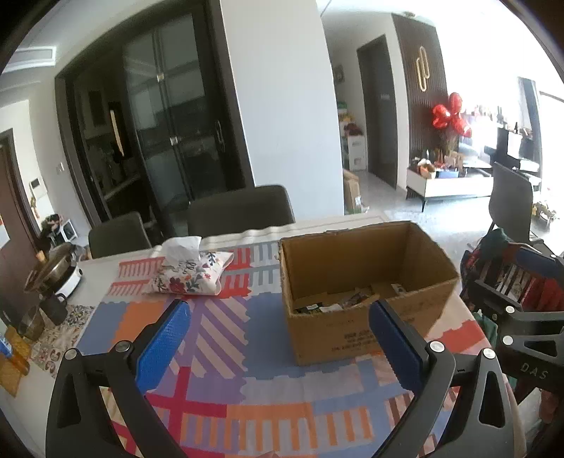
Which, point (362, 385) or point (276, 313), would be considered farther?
point (276, 313)

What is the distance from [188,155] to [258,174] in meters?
0.526

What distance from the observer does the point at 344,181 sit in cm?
145.3

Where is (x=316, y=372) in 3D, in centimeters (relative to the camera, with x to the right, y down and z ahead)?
(5.6, 20.4, 28.2)

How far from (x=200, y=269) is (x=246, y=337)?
185 mm

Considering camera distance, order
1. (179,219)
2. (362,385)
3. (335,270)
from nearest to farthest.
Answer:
1. (362,385)
2. (335,270)
3. (179,219)

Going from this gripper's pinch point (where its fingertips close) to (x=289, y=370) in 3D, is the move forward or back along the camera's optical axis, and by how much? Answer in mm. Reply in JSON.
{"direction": "forward", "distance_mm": 163}

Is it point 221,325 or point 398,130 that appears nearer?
point 221,325

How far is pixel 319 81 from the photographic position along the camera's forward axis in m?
1.036

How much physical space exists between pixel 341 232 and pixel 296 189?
113.3 centimetres

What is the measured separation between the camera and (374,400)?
0.223m

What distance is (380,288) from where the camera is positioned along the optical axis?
38.1cm

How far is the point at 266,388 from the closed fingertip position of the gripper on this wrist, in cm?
23.7

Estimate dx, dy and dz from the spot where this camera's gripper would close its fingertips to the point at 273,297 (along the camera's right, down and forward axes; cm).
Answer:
(-1.2, 8.4, 30.2)

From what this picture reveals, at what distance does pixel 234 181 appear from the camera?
4.733 feet

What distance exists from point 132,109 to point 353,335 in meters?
1.755

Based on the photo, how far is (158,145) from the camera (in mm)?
1260

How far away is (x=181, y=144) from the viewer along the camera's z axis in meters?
1.283

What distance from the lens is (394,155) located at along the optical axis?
240.5 cm

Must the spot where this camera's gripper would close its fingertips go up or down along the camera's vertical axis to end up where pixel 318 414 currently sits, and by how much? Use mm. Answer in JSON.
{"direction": "down", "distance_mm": 207}

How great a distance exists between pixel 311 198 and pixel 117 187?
83.02 inches

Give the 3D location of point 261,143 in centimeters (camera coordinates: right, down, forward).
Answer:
(-10.9, -58.6, 123.1)

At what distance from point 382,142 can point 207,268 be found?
10.157 ft

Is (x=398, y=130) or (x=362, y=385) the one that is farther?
(x=398, y=130)

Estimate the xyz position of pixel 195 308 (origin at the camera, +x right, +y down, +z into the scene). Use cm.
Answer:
(-18.2, 15.1, 43.0)

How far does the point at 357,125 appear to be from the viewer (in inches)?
124.93

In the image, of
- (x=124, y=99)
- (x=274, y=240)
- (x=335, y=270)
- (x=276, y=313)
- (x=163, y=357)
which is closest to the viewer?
(x=163, y=357)
